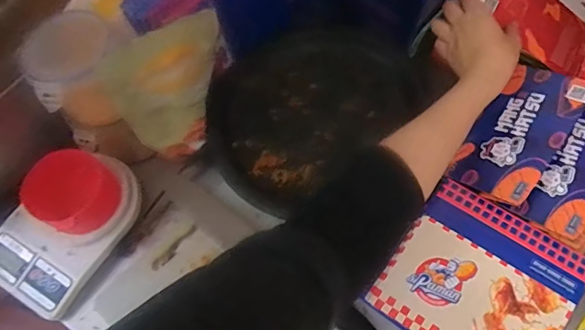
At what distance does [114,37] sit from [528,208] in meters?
0.495

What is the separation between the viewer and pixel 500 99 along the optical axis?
55.0 cm

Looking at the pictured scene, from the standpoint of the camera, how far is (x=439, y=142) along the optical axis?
46.4 centimetres

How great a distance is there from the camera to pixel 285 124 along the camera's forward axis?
0.657 meters

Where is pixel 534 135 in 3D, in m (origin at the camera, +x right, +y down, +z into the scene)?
(0.263, -0.033, 0.503)

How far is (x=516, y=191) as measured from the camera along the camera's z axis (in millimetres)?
475

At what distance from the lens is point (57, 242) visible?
0.651 m

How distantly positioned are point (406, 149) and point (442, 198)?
0.096 metres

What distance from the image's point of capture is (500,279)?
45.7 centimetres

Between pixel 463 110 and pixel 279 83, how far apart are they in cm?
28.2

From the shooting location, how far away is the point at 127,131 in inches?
25.40

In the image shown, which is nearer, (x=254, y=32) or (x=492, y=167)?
(x=492, y=167)

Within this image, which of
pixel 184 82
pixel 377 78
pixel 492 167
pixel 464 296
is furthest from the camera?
pixel 377 78

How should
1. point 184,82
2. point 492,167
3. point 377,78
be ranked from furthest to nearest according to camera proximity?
1. point 377,78
2. point 184,82
3. point 492,167

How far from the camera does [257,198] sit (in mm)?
616

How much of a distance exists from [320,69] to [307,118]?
0.251 feet

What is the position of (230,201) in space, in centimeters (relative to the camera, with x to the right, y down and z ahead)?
(-7.9, 4.8, 66.2)

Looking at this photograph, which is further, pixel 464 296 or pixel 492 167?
pixel 492 167

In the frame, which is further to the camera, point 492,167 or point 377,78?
point 377,78

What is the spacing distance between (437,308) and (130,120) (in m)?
0.414

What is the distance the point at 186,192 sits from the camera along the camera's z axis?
0.681m

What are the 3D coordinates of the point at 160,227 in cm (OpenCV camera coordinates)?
(-16.9, 8.3, 66.7)

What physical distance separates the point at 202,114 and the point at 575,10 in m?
0.491
